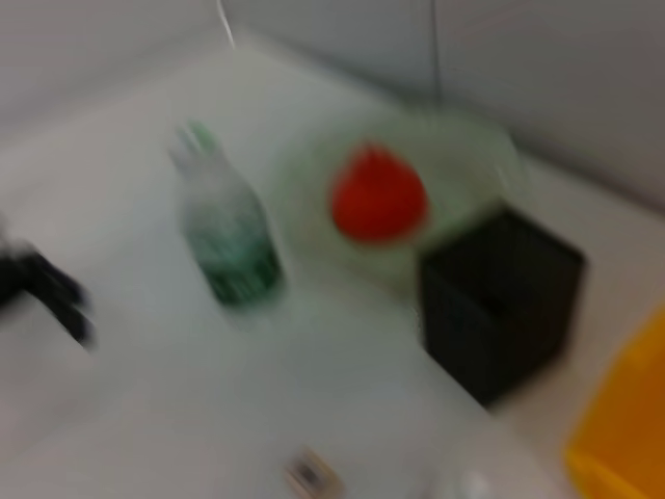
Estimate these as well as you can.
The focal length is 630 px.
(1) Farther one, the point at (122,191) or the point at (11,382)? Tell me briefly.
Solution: The point at (122,191), by depth.
